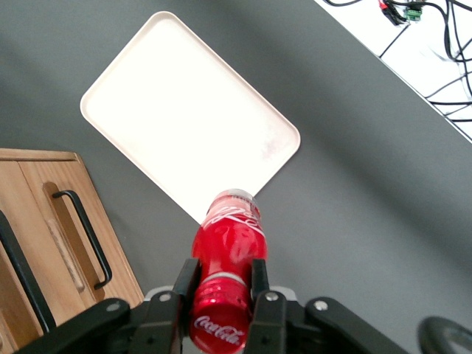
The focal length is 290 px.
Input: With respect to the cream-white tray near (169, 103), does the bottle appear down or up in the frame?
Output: Down.
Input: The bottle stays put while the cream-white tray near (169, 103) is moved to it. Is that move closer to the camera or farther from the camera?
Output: Closer.
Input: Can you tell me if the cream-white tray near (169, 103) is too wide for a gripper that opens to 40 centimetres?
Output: No.
